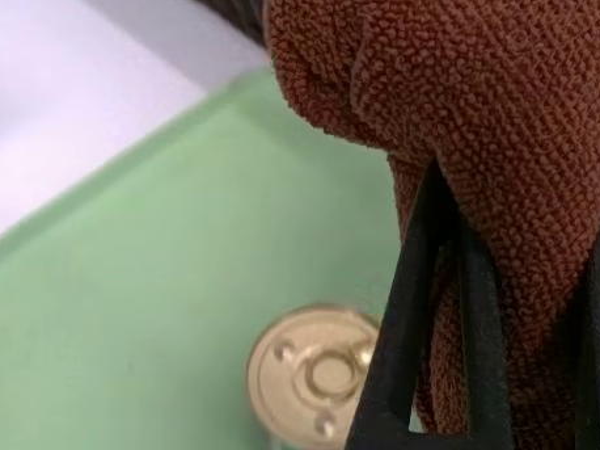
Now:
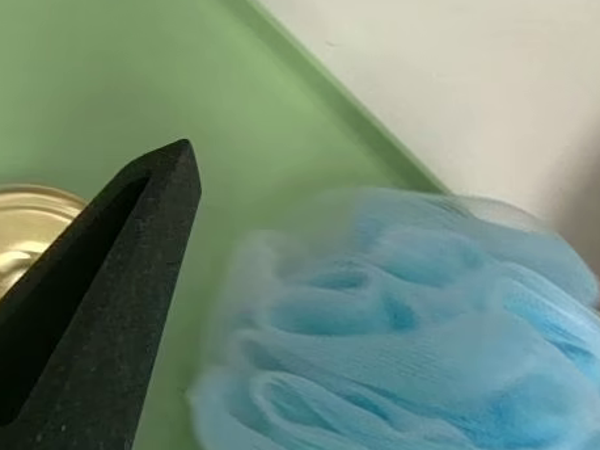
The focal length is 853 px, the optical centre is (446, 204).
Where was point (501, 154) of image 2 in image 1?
out of view
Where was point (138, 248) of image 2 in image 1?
on the gripper
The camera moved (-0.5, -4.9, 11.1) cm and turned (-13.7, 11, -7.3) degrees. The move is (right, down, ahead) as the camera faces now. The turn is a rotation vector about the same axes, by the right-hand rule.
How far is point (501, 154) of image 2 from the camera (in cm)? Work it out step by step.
Match in image 1: out of view, so can't triangulate
Depth: about 35.1 cm
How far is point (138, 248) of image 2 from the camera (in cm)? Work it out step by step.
Match in image 1: it moves with the camera, so can't triangulate
Depth: about 9.6 cm
